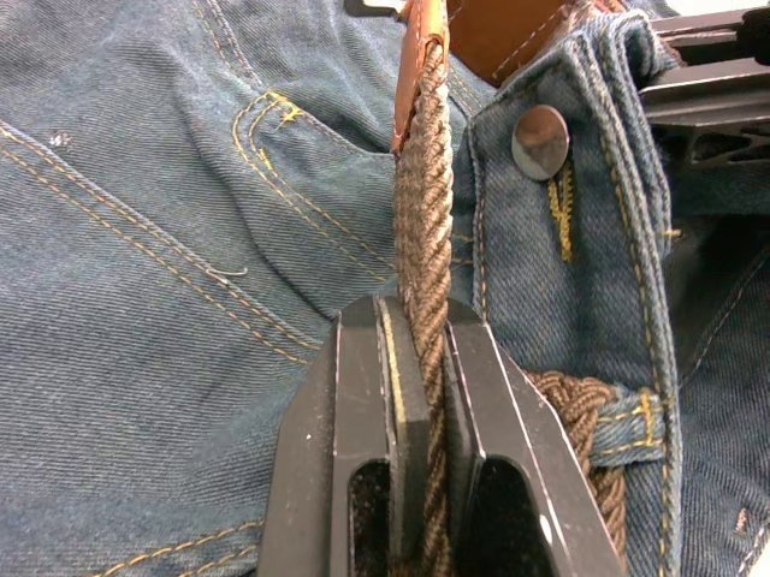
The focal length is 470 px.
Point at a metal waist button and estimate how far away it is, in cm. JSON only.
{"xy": [539, 141], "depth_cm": 10.1}
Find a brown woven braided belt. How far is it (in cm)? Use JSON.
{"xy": [422, 216], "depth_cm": 7.7}
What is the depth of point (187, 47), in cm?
17.9
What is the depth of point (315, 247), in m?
0.153
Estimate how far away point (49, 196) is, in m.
0.146
